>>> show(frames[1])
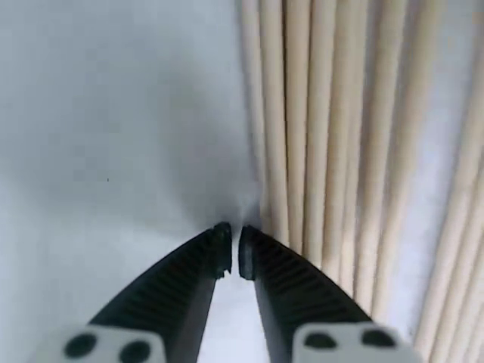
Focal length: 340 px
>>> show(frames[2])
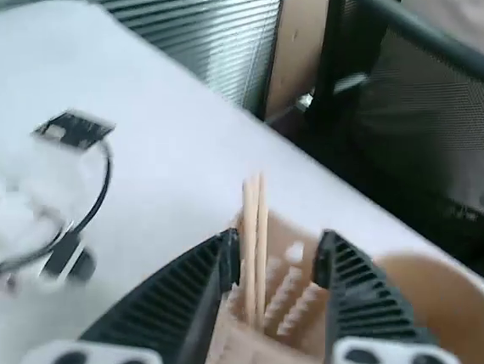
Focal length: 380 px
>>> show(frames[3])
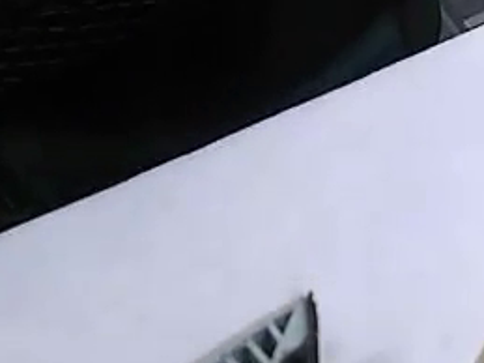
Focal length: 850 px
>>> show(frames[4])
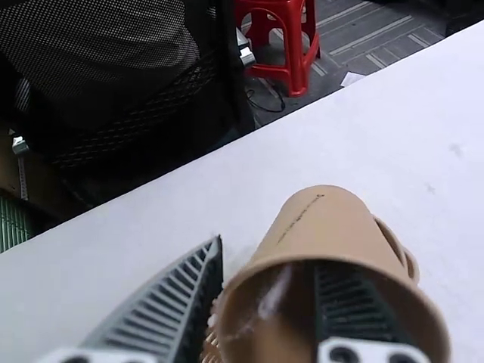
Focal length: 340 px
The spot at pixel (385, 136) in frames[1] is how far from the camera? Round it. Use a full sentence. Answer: The spot at pixel (385, 136) in frames[1] has a depth from the camera of 12 centimetres.
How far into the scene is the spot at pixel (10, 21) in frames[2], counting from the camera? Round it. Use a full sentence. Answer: The camera's distance to the spot at pixel (10, 21) in frames[2] comes out to 58 centimetres.
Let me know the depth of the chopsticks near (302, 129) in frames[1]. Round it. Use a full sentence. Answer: Looking through the camera, the chopsticks near (302, 129) in frames[1] is about 12 centimetres away.
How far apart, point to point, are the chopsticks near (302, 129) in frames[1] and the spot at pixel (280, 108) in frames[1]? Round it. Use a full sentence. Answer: The segment joining the chopsticks near (302, 129) in frames[1] and the spot at pixel (280, 108) in frames[1] has a length of 1 centimetre.
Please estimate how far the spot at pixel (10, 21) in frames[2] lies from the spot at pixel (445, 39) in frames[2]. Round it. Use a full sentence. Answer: Taking depth into account, the spot at pixel (10, 21) in frames[2] and the spot at pixel (445, 39) in frames[2] are 62 centimetres apart.
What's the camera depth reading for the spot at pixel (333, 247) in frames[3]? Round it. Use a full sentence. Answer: The distance from the camera to the spot at pixel (333, 247) in frames[3] is 34 centimetres.
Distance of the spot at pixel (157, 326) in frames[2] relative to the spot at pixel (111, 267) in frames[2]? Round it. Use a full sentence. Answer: The distance of the spot at pixel (111, 267) in frames[2] from the spot at pixel (157, 326) in frames[2] is about 30 centimetres.
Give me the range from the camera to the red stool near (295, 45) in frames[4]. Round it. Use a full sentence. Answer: The distance from the camera to the red stool near (295, 45) in frames[4] is 103 centimetres.
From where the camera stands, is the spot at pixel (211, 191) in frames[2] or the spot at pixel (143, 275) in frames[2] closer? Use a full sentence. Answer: In the depth comparison of the spot at pixel (211, 191) in frames[2] and the spot at pixel (143, 275) in frames[2], the closer one is the spot at pixel (143, 275) in frames[2].
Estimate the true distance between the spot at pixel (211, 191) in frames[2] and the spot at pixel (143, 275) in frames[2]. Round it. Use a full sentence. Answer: The direct distance between the spot at pixel (211, 191) in frames[2] and the spot at pixel (143, 275) in frames[2] works out to 13 centimetres.
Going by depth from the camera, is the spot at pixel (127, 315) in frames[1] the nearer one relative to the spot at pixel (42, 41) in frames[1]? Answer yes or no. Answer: yes
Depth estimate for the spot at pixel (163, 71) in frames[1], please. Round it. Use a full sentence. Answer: The camera depth at the spot at pixel (163, 71) in frames[1] is 11 centimetres.
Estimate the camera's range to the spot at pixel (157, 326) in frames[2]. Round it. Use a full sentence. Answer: The distance from the camera to the spot at pixel (157, 326) in frames[2] is 9 centimetres.
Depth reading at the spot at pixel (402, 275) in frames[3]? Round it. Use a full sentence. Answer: Looking through the camera, the spot at pixel (402, 275) in frames[3] is about 32 centimetres away.
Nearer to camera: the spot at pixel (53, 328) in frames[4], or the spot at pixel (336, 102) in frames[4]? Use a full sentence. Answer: Out of the spot at pixel (53, 328) in frames[4] and the spot at pixel (336, 102) in frames[4], closest to the camera is the spot at pixel (53, 328) in frames[4].
